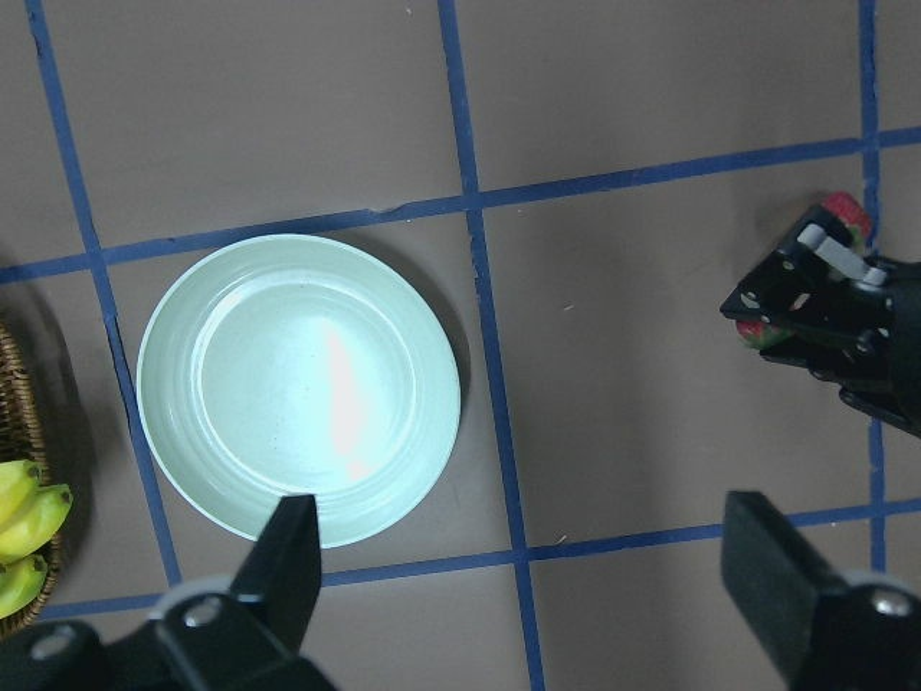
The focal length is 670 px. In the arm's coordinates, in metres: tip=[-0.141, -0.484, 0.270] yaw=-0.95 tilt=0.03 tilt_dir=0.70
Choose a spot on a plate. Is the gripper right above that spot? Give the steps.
Plate: at (298, 367)
Going straight down, the gripper lands at: (500, 328)
Error right in the picture ~ -0.129 m
Error up in the picture ~ -0.022 m
Picture right, in the arm's axes = (cos(yaw), sin(yaw)) = (cos(-0.95), sin(-0.95)) = (0.582, -0.813)
Picture up, in the arm's axes = (-sin(yaw), cos(yaw)) = (0.813, 0.582)
Move = error right * picture right + error up * picture up = -0.129 * (0.582, -0.813) + (-0.022) * (0.813, 0.582) = (-0.093, 0.092) m
New position = tip + move = (-0.141, -0.484) + (-0.093, 0.092) = (-0.234, -0.392) m
Distance to move = sqrt((-0.093)**2 + 0.092**2) = 0.131 m
Lined up (within 0.02 m)? 0.131 >= 0.02, so no
